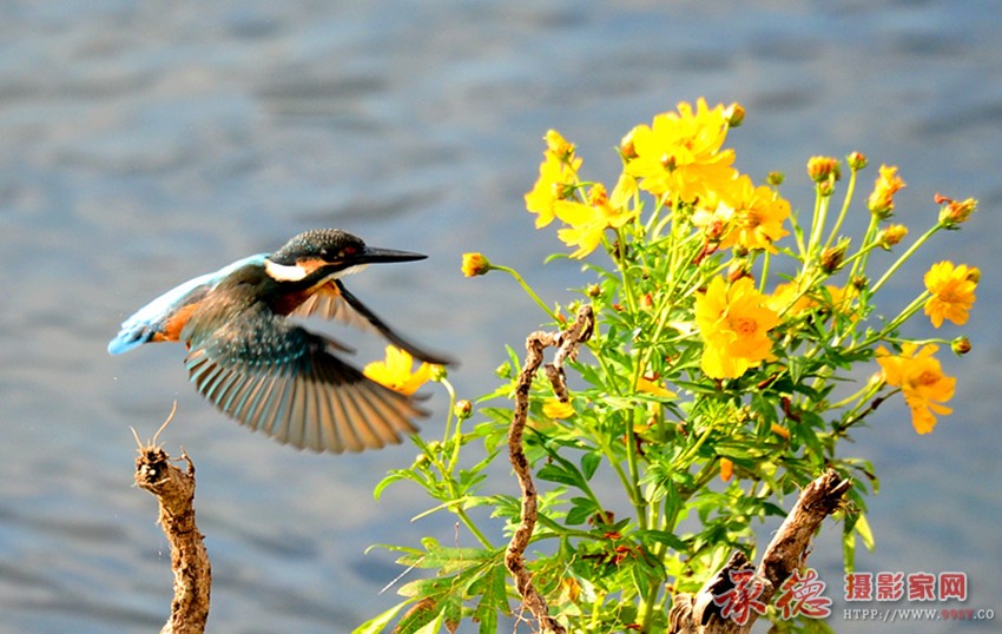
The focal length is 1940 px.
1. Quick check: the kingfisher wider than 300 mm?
no
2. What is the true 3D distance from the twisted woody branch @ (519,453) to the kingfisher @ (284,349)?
~210 mm
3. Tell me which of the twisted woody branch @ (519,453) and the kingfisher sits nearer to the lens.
the twisted woody branch
